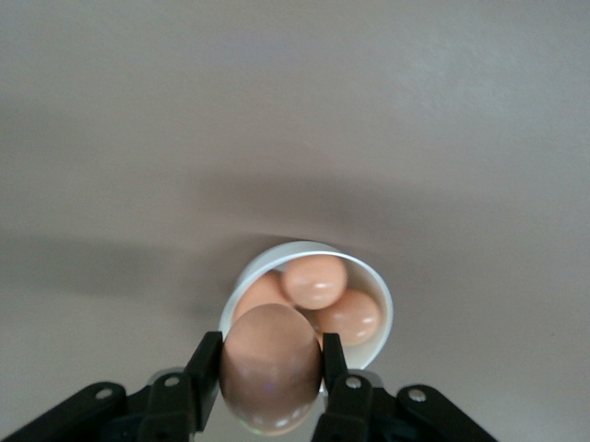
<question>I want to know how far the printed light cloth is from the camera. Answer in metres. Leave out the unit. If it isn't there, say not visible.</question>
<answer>not visible</answer>
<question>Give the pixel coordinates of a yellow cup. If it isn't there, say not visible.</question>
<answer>not visible</answer>
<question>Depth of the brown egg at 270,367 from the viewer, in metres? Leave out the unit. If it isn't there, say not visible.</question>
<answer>0.14</answer>
